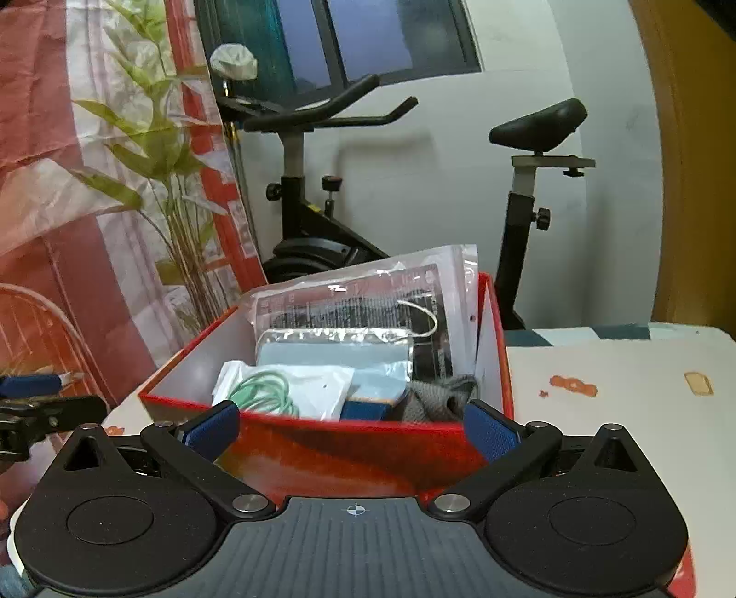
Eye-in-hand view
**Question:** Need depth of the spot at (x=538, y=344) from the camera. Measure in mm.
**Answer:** 431 millimeters

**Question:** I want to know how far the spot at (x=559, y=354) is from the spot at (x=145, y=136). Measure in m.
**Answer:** 0.80 meters

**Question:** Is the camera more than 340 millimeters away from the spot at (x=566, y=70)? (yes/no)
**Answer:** yes

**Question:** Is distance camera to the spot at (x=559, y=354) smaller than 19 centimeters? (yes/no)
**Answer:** no

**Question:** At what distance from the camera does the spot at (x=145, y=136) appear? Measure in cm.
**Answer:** 51 centimeters

